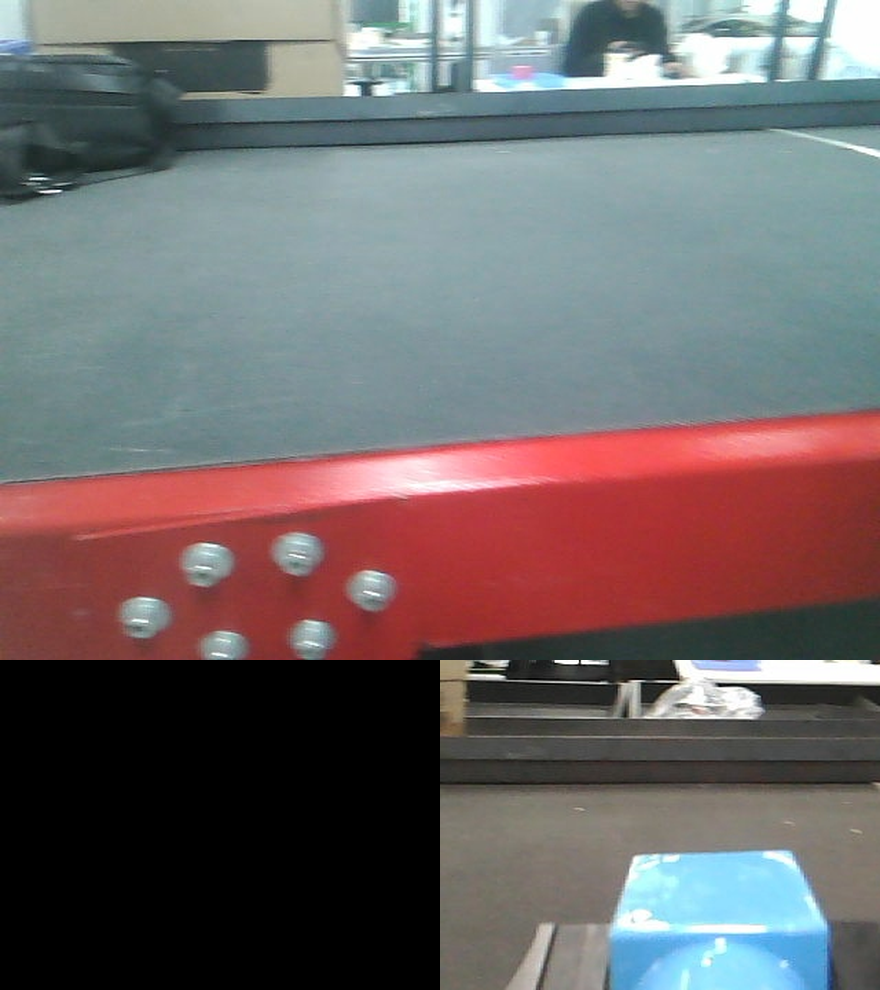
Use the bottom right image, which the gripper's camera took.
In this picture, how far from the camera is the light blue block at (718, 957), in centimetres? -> Maybe 9.0cm.
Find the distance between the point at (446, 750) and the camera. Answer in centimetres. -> 110.0cm, roughly.
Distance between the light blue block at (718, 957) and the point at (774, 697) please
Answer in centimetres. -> Looks like 208.8cm.
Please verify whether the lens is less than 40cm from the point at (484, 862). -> no
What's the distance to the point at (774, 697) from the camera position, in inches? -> I'd estimate 83.1in.
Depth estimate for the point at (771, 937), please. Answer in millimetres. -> About 93mm.
